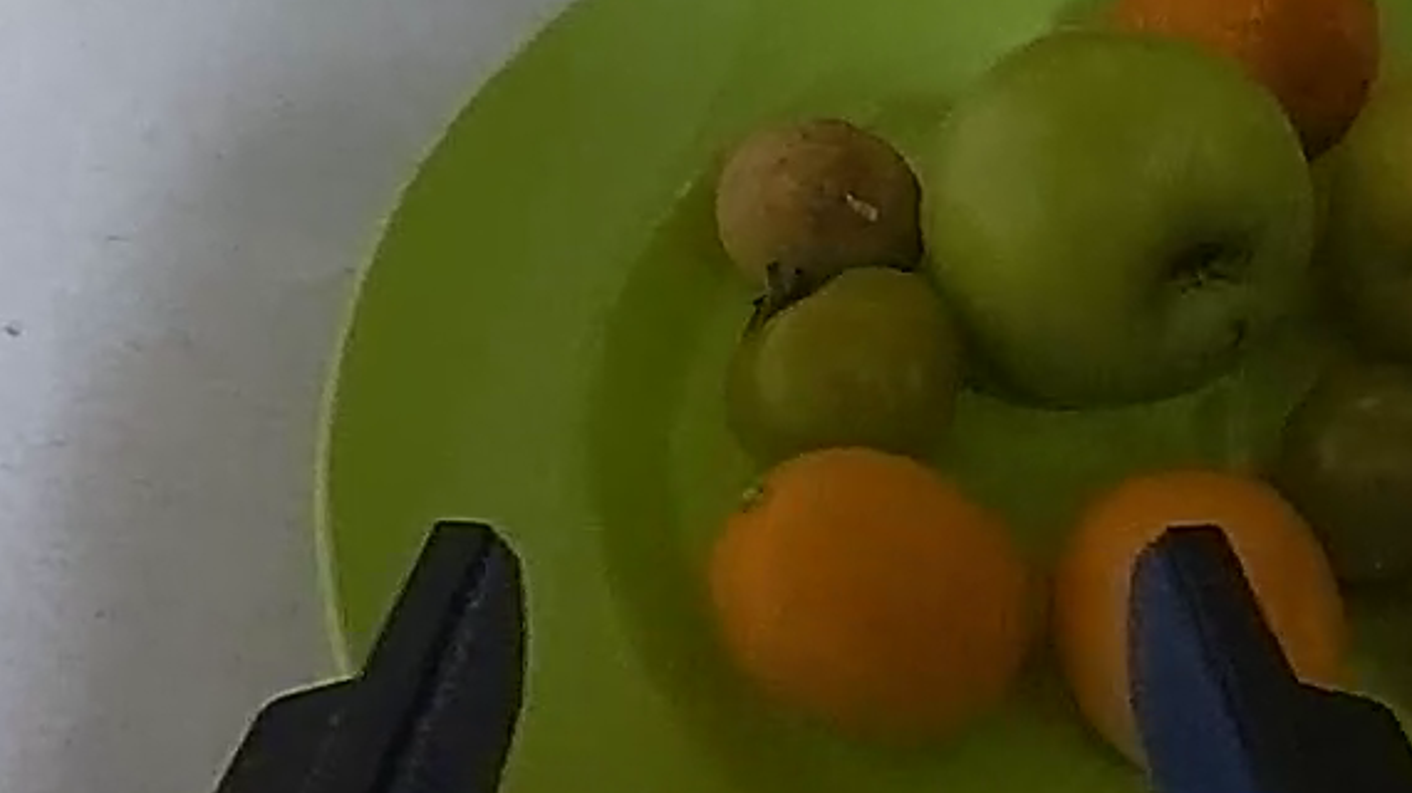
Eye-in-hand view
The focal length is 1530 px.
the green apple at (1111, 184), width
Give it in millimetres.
49 mm
